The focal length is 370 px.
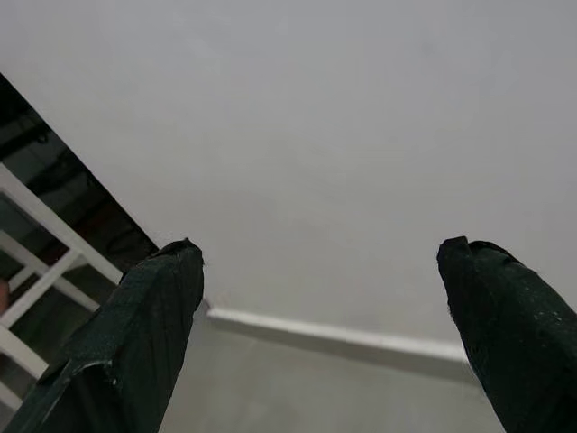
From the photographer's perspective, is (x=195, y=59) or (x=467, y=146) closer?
(x=467, y=146)

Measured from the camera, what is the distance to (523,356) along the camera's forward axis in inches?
2.68

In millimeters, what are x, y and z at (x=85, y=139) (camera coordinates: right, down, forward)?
(-466, -170, 842)

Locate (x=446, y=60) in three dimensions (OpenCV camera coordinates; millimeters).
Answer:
(164, -157, 375)

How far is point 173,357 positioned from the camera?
84 mm

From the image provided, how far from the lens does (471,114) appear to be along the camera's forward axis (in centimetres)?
39.9

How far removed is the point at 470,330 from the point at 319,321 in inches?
33.18

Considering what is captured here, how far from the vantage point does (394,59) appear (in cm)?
39.8

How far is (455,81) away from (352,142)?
0.149m

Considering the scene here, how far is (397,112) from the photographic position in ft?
1.433

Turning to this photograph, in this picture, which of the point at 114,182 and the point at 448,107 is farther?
the point at 114,182

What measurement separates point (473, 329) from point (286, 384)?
3.050 feet

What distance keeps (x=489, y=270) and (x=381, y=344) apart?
0.811m

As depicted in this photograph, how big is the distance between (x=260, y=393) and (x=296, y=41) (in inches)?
32.73

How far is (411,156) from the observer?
46.8 cm

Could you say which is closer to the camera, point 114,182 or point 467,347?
point 467,347

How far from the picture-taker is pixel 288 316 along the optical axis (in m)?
0.943

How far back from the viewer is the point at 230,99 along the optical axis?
1.783 feet

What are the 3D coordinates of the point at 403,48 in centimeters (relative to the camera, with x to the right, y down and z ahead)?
(12.3, -17.5, 38.6)

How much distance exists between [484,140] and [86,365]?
17.65 inches

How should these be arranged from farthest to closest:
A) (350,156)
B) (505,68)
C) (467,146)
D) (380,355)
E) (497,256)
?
(380,355) > (350,156) > (467,146) > (505,68) > (497,256)

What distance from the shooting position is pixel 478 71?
1.205 ft

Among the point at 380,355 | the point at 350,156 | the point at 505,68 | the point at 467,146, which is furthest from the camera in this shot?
the point at 380,355
